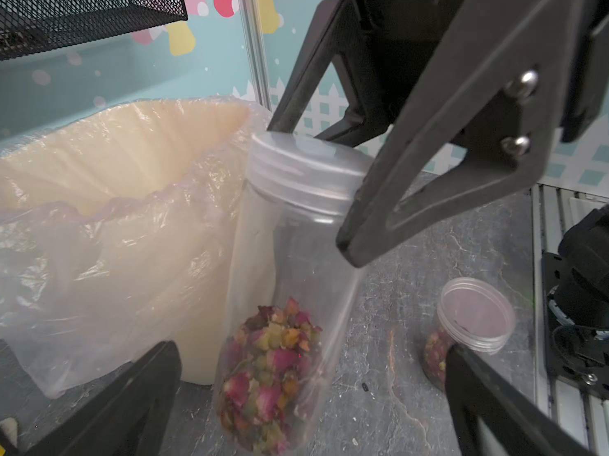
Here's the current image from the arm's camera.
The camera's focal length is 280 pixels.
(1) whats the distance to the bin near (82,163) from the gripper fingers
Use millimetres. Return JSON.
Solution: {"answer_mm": 332}
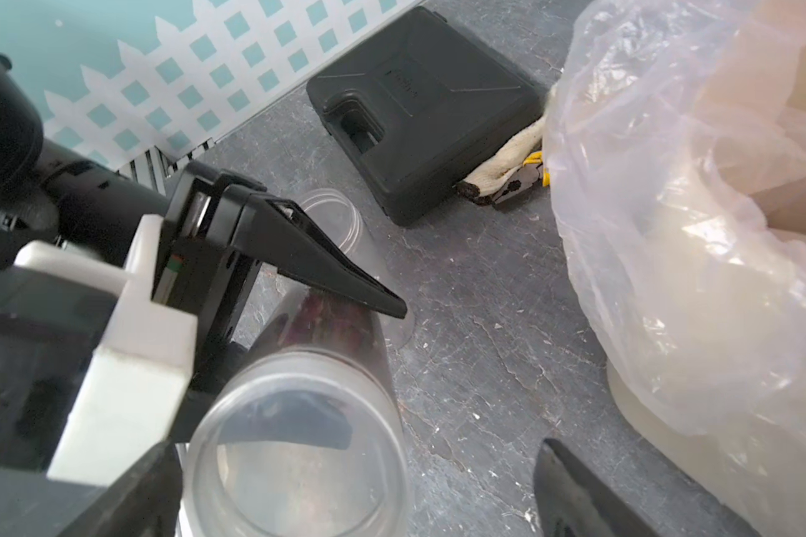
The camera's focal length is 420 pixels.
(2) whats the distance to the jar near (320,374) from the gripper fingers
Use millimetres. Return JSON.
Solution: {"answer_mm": 23}
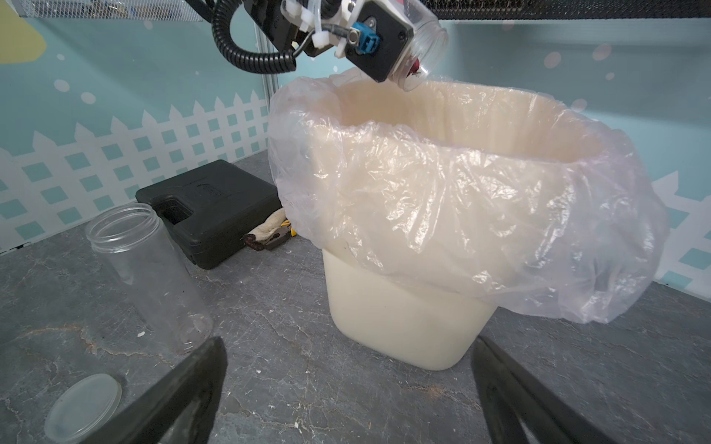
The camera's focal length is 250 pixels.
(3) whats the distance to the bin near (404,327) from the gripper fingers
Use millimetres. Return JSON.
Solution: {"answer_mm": 181}
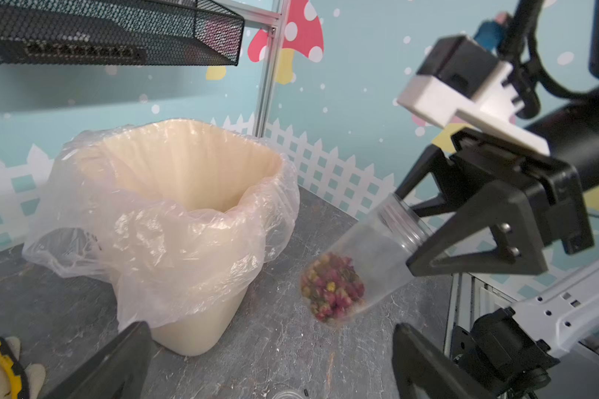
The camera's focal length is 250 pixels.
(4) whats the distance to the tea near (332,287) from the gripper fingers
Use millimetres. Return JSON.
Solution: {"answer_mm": 150}
